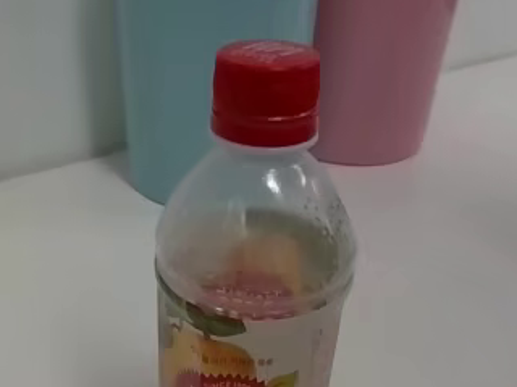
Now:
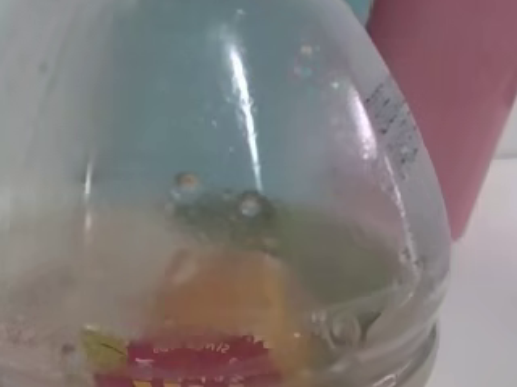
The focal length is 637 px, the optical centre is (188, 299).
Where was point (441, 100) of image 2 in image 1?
[390, 40]
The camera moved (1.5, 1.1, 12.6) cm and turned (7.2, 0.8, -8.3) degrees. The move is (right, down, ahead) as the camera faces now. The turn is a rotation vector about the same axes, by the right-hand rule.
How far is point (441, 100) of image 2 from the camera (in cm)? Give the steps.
In image 1: (390, 40)
Lens distortion: small
With the camera's turn undone = (390, 40) rotated by (-7.2, -0.8, 8.3) degrees = (401, 159)
Shift in y = 159 - 100 = 59 px
Pixels from centre = 159 - 299 = -140 px
Depth = (focal length * move down - pixels from centre * move ahead) / shift = (637 * 1.1 - (-140) * 12.6) / 59 = (700.7 - (-1764)) / 59 = 2464.7 / 59 = 41.8 cm
